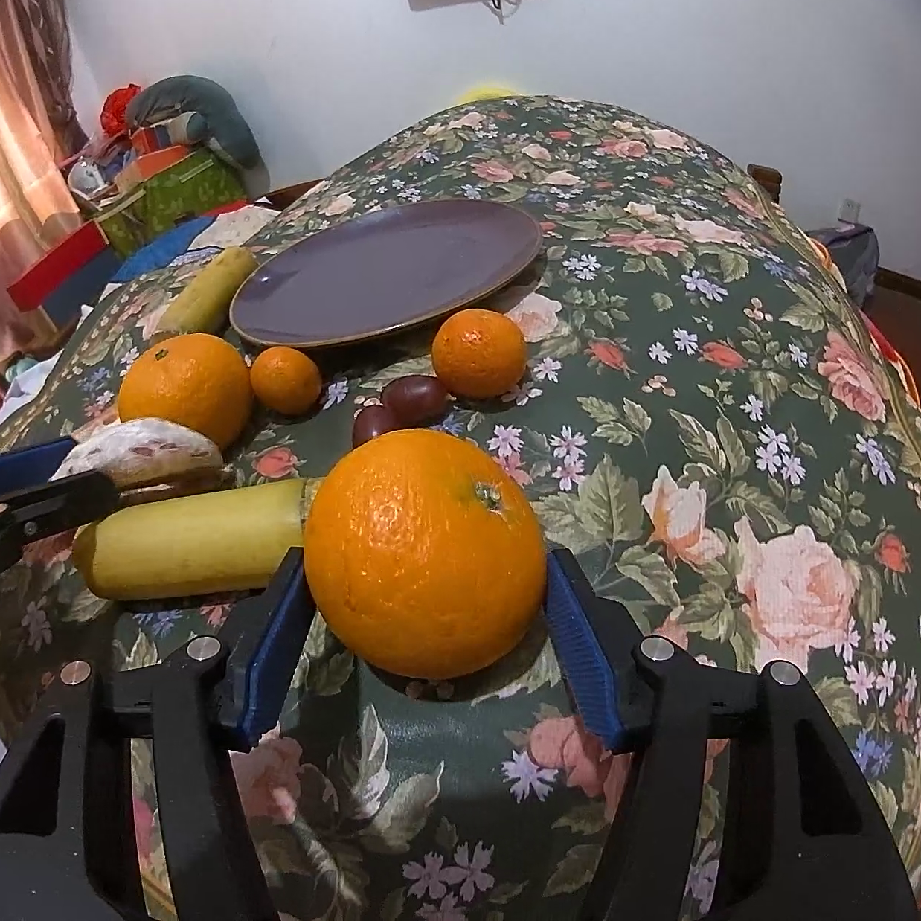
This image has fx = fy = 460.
Question: Does the large orange @ x=425, y=556 measure less than 0.02 metres from side to side? Return a boolean.
Answer: False

Question: What's the spatial distance between the large orange @ x=425, y=556 and the floral bedspread @ x=710, y=428? Give it in m.
Answer: ~0.136 metres.

